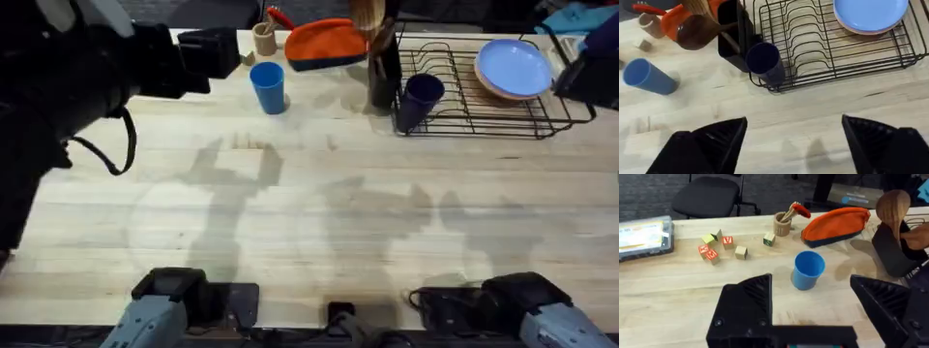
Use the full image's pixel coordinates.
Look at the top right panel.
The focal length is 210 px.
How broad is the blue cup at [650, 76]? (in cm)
around 6.3 centimetres
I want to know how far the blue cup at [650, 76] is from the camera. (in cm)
around 52.3 centimetres
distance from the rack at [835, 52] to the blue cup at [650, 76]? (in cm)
around 47.0 centimetres
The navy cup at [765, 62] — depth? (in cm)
around 50.8 centimetres
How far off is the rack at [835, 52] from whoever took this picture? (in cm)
around 55.4 centimetres
